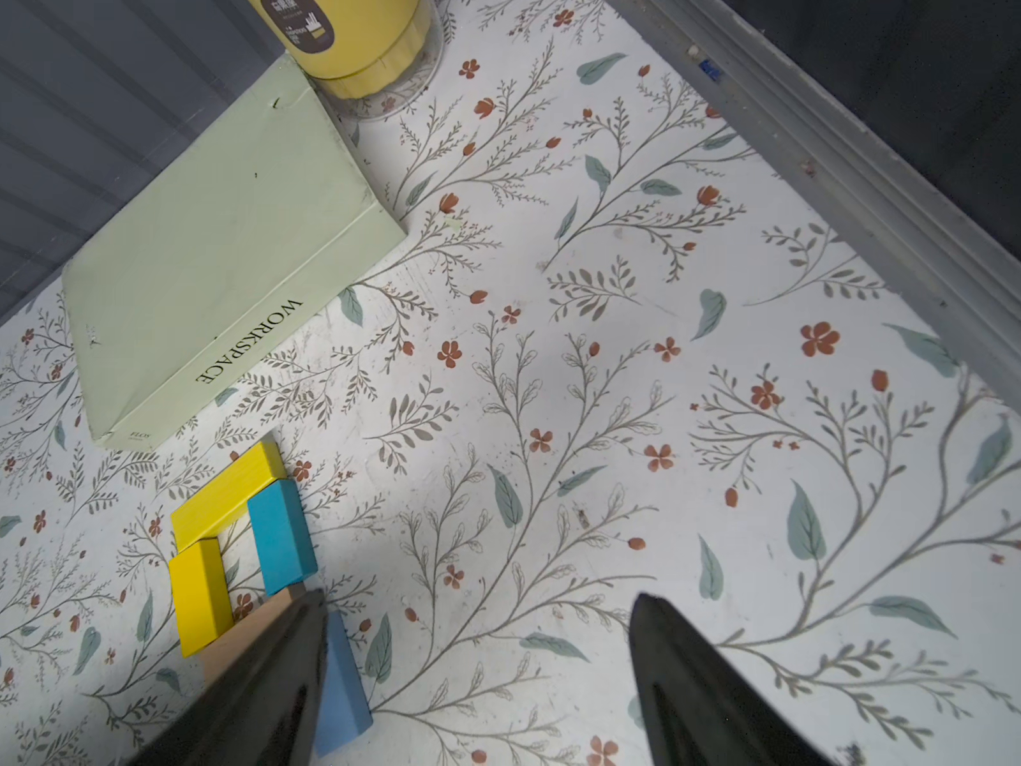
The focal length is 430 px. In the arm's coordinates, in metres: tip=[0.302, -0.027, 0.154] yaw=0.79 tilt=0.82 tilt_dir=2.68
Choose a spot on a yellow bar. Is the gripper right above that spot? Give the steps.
Yellow bar: pixel (215, 506)
Spot straight below the gripper: (574, 564)
Offset right in the picture ~ -0.243 m
Offset up in the picture ~ 0.028 m
Picture right, in the arm's axes = (cos(yaw), sin(yaw)) = (cos(0.79), sin(0.79)) = (0.704, 0.710)
Picture up, in the arm's axes = (-sin(yaw), cos(yaw)) = (-0.710, 0.704)
Move = offset right * picture right + offset up * picture up = -0.243 * (0.704, 0.710) + 0.028 * (-0.710, 0.704) = (-0.191, -0.153) m
Goal = tip + move = (0.302, -0.027) + (-0.191, -0.153) = (0.111, -0.180) m
Length of the move = sqrt((-0.191)**2 + (-0.153)**2) = 0.245 m
Lined up (within 0.02 m)? 0.245 >= 0.02, so no
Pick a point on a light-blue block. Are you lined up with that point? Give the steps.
Light-blue block: pixel (274, 506)
Spot straight below the gripper: (574, 564)
Offset right in the picture ~ -0.191 m
Offset up in the picture ~ 0.028 m
Picture right, in the arm's axes = (cos(yaw), sin(yaw)) = (cos(0.79), sin(0.79)) = (0.704, 0.710)
Picture up, in the arm's axes = (-sin(yaw), cos(yaw)) = (-0.710, 0.704)
Move = offset right * picture right + offset up * picture up = -0.191 * (0.704, 0.710) + 0.028 * (-0.710, 0.704) = (-0.154, -0.116) m
Goal = tip + move = (0.302, -0.027) + (-0.154, -0.116) = (0.148, -0.143) m
Length of the move = sqrt((-0.154)**2 + (-0.116)**2) = 0.193 m
Lined up (within 0.02 m)? 0.193 >= 0.02, so no
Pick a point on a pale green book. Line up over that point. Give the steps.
Pale green book: pixel (257, 225)
Spot straight below the gripper: (574, 564)
Offset right in the picture ~ -0.209 m
Offset up in the picture ~ 0.210 m
Picture right, in the arm's axes = (cos(yaw), sin(yaw)) = (cos(0.79), sin(0.79)) = (0.704, 0.710)
Picture up, in the arm's axes = (-sin(yaw), cos(yaw)) = (-0.710, 0.704)
Move = offset right * picture right + offset up * picture up = -0.209 * (0.704, 0.710) + 0.210 * (-0.710, 0.704) = (-0.296, -0.001) m
Goal = tip + move = (0.302, -0.027) + (-0.296, -0.001) = (0.006, -0.028) m
Length of the move = sqrt((-0.296)**2 + (-0.001)**2) = 0.296 m
Lined up before moving (within 0.02 m)? 0.296 >= 0.02, so no
